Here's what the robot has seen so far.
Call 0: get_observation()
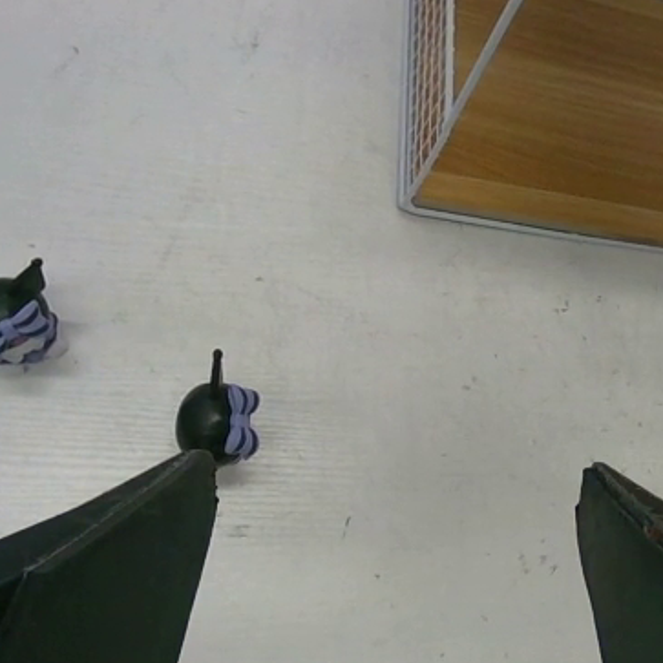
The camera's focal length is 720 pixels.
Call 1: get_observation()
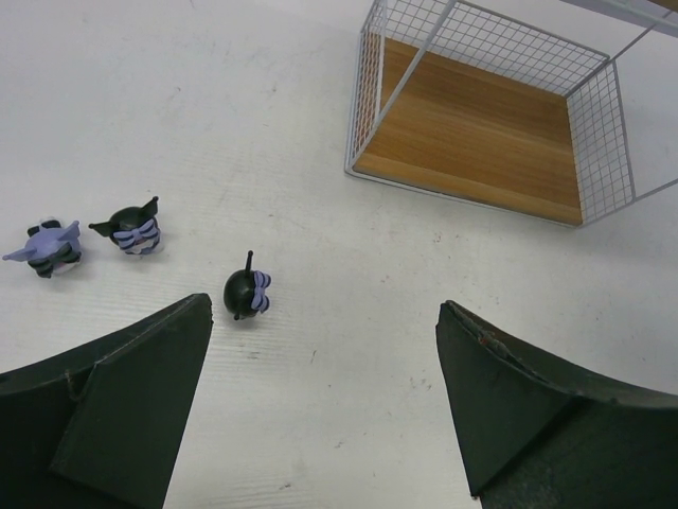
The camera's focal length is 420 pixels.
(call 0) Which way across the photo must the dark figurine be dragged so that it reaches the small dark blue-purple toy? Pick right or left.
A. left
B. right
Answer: B
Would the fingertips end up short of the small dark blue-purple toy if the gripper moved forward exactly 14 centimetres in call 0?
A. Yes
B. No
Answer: B
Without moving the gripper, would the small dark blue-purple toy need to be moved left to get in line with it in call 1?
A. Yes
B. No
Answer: B
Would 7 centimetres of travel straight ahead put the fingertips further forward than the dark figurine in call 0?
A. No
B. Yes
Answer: A
